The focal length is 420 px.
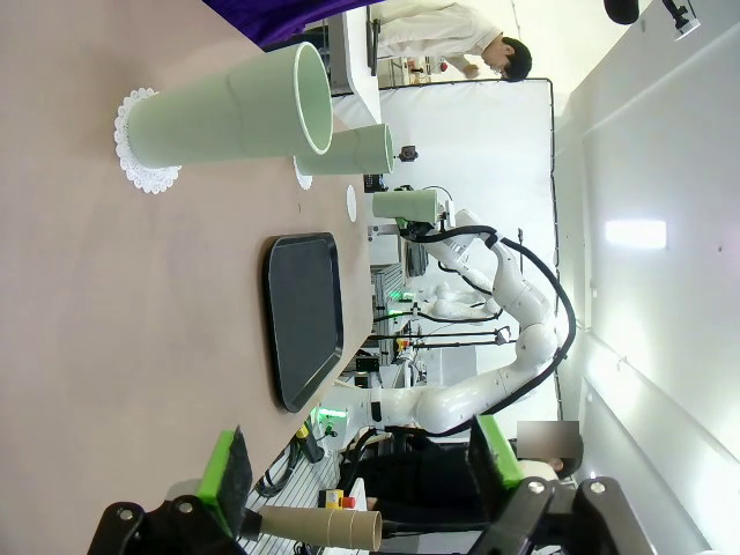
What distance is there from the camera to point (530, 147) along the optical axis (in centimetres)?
344.3

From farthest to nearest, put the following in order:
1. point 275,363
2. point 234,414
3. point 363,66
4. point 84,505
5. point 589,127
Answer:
point 589,127
point 363,66
point 275,363
point 234,414
point 84,505

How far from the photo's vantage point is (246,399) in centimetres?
48.7

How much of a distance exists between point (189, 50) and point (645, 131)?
3.104 meters

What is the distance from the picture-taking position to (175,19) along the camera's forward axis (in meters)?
0.339

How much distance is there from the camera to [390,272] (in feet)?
8.755

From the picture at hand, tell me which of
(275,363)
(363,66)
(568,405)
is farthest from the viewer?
(568,405)

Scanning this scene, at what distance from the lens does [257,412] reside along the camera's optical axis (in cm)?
51.1

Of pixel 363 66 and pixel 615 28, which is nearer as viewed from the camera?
pixel 363 66

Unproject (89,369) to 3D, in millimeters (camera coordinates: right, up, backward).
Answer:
(-197, -61, -252)

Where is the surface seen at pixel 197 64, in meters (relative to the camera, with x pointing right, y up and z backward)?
(-0.181, 0.239, -0.387)

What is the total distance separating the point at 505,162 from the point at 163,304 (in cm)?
363.4

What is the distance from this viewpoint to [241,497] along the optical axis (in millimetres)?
117

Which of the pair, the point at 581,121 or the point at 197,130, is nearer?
the point at 197,130

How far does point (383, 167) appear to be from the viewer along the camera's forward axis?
705 millimetres

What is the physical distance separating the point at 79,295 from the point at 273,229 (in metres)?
0.361

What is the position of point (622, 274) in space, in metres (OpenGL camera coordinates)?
(2.138, 0.083, -3.025)

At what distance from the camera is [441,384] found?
8.845 ft

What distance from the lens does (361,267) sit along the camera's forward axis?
3.846 feet

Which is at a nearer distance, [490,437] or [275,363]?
[490,437]

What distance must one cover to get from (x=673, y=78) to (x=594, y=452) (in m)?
3.345

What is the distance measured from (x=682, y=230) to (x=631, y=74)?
4.181 feet

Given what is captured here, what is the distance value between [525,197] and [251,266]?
3.508 metres
